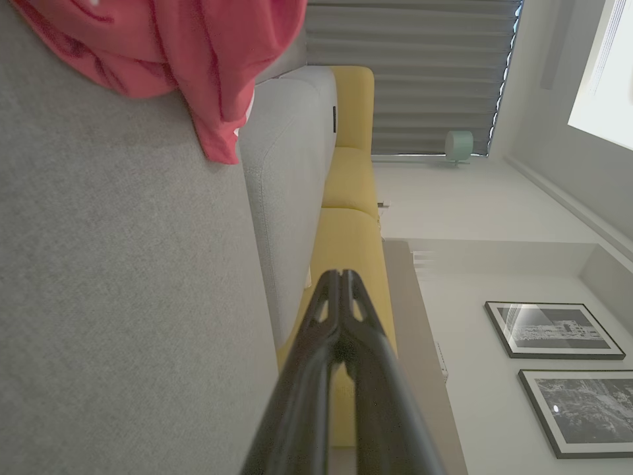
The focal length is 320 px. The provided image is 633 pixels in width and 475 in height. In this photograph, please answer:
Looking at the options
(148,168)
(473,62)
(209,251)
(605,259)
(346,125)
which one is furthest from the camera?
(473,62)

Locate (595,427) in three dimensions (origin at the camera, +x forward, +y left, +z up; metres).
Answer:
(1.216, -1.191, -0.815)

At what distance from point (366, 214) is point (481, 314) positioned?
940 mm

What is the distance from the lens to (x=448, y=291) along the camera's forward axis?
2070 millimetres

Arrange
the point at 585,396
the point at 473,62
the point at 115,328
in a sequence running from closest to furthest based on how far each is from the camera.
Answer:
1. the point at 115,328
2. the point at 585,396
3. the point at 473,62

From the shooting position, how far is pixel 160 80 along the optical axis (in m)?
0.184

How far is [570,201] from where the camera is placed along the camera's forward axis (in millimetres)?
2524

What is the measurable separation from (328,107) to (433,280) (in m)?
1.313

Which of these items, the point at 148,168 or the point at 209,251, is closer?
the point at 148,168

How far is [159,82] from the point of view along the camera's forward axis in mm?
183

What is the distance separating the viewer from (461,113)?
359.1cm

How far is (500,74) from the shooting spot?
11.019 feet

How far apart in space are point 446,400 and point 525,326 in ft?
3.198

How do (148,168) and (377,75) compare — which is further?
(377,75)

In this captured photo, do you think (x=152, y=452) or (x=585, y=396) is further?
(x=585, y=396)

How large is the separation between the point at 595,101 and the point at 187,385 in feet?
11.109

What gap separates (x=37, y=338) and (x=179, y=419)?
138mm

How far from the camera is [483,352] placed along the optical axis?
5.348 feet

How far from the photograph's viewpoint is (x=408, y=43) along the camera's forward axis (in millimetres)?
3302

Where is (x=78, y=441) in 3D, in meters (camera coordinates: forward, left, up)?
(0.151, 0.114, -0.097)

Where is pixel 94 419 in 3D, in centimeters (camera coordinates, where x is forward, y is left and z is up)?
(16.0, 11.2, -9.1)

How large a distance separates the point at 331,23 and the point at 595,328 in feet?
11.342

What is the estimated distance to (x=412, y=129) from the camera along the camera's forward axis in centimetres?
372.6
